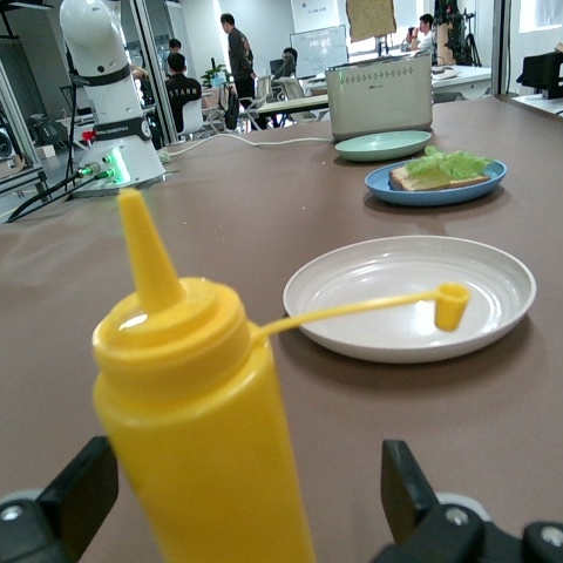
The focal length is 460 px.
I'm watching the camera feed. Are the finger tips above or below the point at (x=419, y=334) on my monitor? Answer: below
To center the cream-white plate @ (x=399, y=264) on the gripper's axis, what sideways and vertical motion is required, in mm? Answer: right by 126mm, then up by 45mm
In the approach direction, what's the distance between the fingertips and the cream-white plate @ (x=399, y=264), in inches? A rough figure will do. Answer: 11in
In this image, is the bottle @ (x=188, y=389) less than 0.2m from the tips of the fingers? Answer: yes
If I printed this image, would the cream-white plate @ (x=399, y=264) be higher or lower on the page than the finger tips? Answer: higher
